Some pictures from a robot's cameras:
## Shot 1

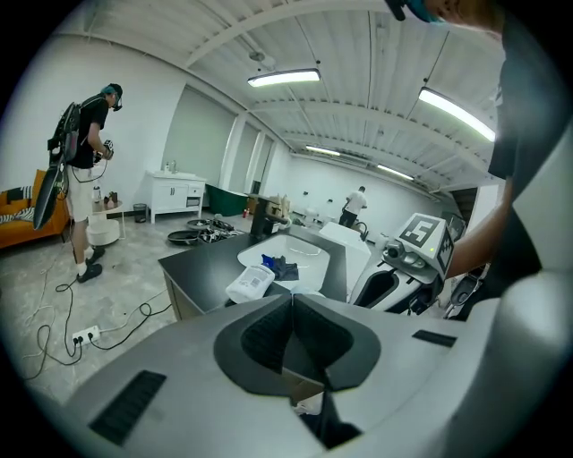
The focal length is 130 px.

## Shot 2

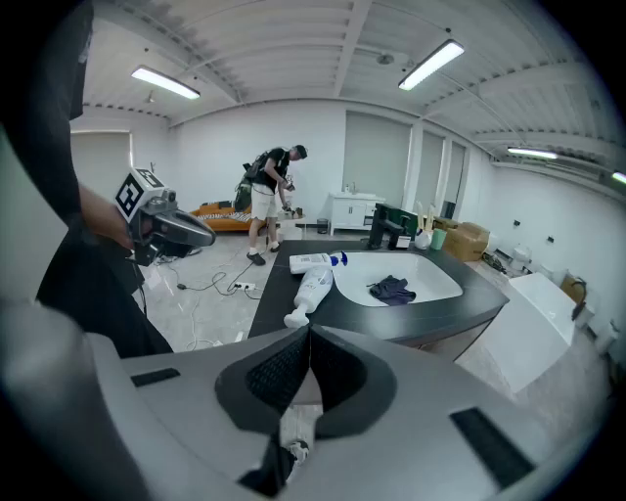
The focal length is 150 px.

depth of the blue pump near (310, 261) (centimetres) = 40
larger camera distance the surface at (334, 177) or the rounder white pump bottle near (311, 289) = surface at (334, 177)
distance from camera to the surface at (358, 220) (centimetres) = 278
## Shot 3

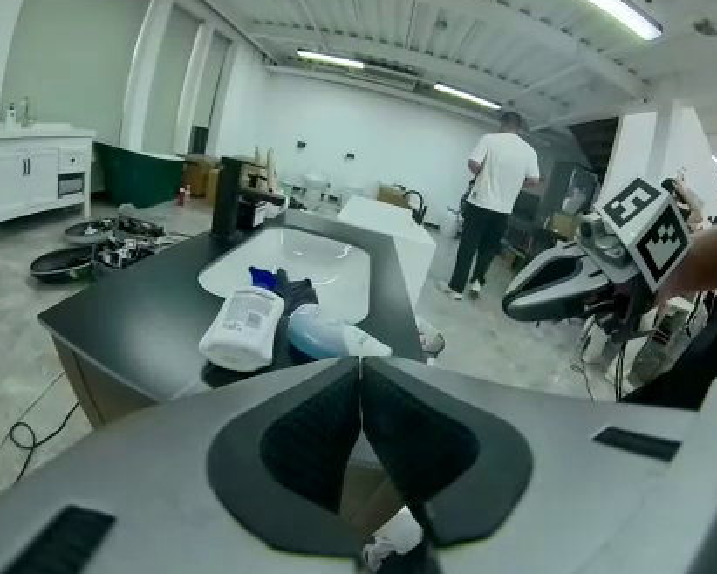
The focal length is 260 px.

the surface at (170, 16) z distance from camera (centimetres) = 173
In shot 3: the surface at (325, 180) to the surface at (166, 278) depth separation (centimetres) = 430
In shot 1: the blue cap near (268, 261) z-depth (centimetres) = 40
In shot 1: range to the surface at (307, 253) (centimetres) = 75
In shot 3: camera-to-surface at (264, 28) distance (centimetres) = 276
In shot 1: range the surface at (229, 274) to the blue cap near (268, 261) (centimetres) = 12
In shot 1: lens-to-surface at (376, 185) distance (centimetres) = 416
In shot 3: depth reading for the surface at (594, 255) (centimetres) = 22
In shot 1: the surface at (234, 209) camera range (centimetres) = 316
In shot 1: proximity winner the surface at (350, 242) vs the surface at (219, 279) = surface at (219, 279)
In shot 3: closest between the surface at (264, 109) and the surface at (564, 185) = surface at (564, 185)
